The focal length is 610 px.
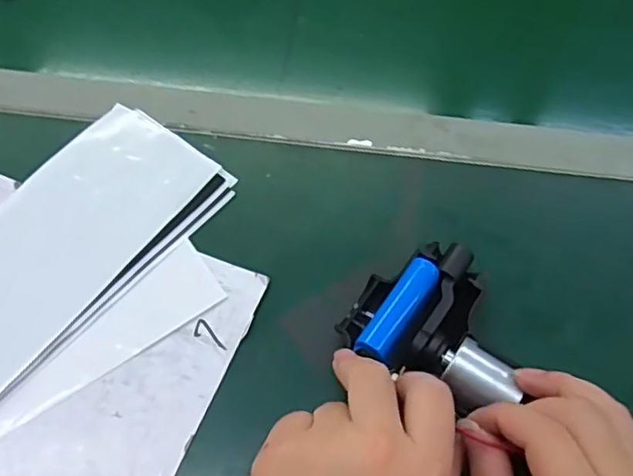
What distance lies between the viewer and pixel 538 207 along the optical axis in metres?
0.440

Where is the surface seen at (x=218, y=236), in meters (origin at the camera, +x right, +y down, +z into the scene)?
(-0.068, -0.001, 0.421)

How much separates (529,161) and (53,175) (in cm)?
34.7

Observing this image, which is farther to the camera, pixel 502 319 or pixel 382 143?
pixel 382 143

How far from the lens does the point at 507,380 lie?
0.331 m

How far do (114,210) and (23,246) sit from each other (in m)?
0.063

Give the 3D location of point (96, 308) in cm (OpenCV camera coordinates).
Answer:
(-14.1, 4.5, 39.2)

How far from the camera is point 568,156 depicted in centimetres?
46.0

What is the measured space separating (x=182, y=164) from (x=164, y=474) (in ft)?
0.688

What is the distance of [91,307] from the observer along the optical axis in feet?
1.285

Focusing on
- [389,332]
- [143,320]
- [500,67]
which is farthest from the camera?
[500,67]

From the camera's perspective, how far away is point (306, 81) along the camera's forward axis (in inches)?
39.32

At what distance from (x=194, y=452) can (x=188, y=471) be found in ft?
0.035

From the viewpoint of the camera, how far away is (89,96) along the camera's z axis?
0.499 metres

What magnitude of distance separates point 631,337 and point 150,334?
30.4 cm

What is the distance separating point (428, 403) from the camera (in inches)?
11.02

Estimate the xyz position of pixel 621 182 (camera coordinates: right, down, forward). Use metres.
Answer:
(0.223, -0.040, 0.448)

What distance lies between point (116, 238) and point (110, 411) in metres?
0.114

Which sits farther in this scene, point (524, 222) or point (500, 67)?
point (500, 67)

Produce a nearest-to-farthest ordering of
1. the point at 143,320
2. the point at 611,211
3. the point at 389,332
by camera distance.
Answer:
the point at 389,332 < the point at 143,320 < the point at 611,211

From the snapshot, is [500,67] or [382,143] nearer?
[382,143]

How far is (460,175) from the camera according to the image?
452 millimetres

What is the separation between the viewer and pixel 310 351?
380mm
